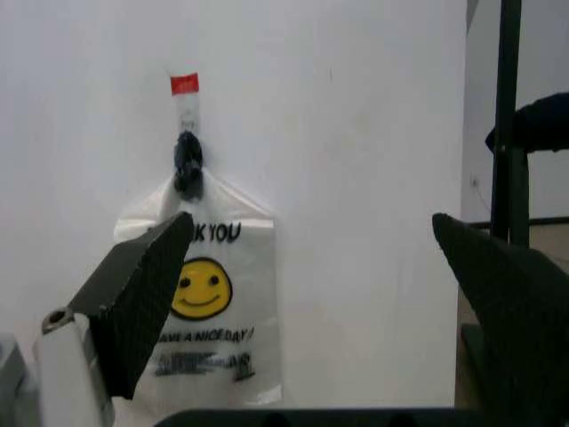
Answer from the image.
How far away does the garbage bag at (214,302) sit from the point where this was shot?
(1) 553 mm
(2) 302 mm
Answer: (1)
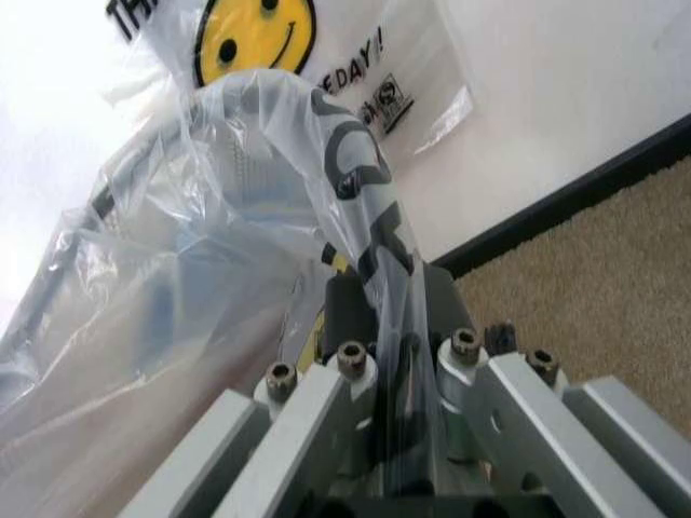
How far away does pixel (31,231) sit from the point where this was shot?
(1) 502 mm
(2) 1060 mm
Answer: (1)
